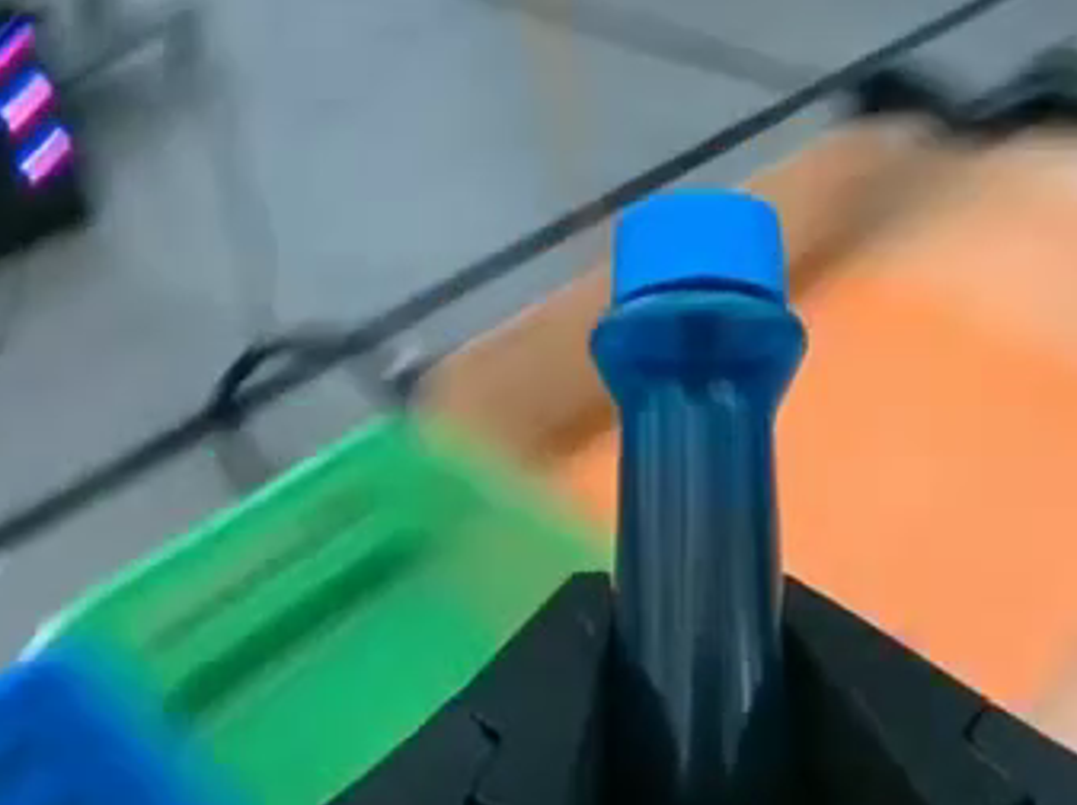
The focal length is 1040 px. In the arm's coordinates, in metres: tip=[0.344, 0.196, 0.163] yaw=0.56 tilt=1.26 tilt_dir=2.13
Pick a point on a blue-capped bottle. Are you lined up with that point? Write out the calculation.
Blue-capped bottle: pixel (691, 512)
Spot straight below the gripper: (676, 610)
Gap right in the image ≈ 0.000 m
Gap up in the image ≈ -0.008 m (measured in the arm's xy plane; from this camera angle, the point appears above the landing spot)
Image right, in the arm's axes = (cos(yaw), sin(yaw)) = (cos(0.56), sin(0.56)) = (0.847, 0.531)
Image up, in the arm's axes = (-sin(yaw), cos(yaw)) = (-0.531, 0.847)
Move = gap right × image right + gap up × image up = 0.000 × (0.847, 0.531) + (-0.008) × (-0.531, 0.847) = (0.004, -0.007) m
Goal = tip + move = (0.344, 0.196) + (0.004, -0.007) = (0.348, 0.189) m
Length of the move = √(0.004² + (-0.007)²) = 0.008 m
Lined up (within 0.02 m)? 0.008 < 0.02, so yes
